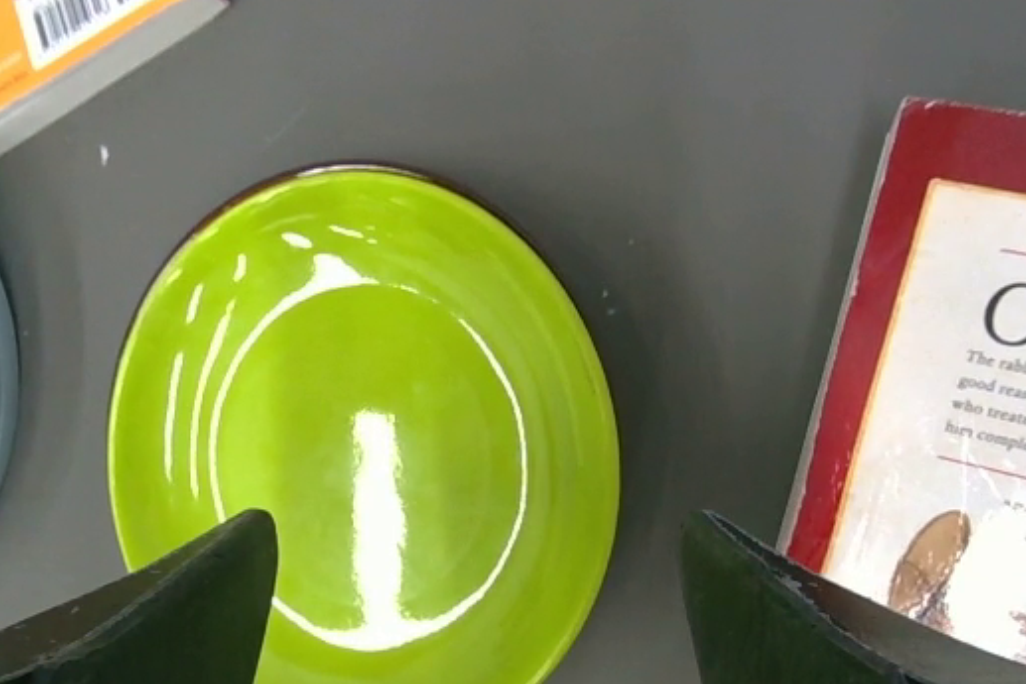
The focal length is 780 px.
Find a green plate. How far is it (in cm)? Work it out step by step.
Position in the image: (358, 359)
Edges: (192, 232), (543, 678)
Apparent size = √((543 − 192)² + (678 − 232)²) = 568 px
Actual size ≈ 15.0 cm
Distance from the camera = focal length × actual size ÷ apparent size = 780 × 15.0 ÷ 568 = 20.6 cm
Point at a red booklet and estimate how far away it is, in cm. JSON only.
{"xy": [961, 492], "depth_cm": 16.8}
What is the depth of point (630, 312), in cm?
20.6
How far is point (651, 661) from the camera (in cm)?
20.5
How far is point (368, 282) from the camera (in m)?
0.21
